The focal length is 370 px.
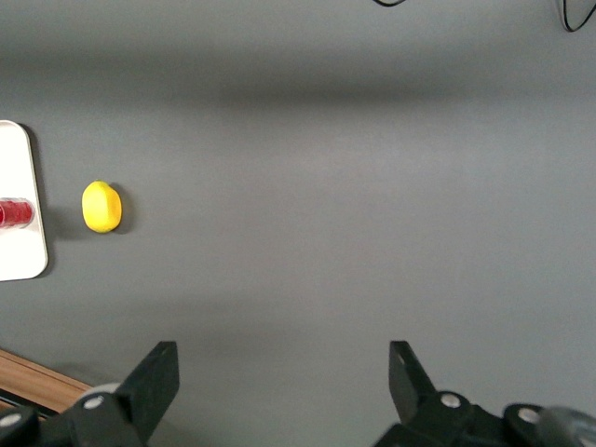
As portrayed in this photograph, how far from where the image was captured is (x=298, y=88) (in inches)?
22.33

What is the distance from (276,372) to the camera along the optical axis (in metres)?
0.62

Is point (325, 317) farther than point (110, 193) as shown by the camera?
Yes

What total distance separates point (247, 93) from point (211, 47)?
84mm

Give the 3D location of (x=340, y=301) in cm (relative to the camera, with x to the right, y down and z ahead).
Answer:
(6.0, 13.3, 61.0)

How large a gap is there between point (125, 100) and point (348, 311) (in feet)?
1.59

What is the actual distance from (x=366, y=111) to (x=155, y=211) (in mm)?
367

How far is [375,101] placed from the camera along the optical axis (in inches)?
22.46

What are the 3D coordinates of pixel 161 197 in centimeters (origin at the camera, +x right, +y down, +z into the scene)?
(-22.4, -3.6, 58.4)

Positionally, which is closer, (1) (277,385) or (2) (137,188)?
(2) (137,188)

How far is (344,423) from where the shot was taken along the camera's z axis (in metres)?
0.64

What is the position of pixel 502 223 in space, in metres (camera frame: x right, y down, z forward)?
(0.319, 0.005, 0.597)

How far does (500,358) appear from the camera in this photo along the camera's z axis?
63.0cm

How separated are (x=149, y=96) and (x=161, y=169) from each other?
112 millimetres

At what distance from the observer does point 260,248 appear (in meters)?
0.60

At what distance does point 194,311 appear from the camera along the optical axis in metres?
0.61

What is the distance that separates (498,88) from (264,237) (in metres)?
0.43

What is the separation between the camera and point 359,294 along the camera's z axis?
1.997 feet

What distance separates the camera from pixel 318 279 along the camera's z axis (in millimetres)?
604

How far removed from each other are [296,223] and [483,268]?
315mm
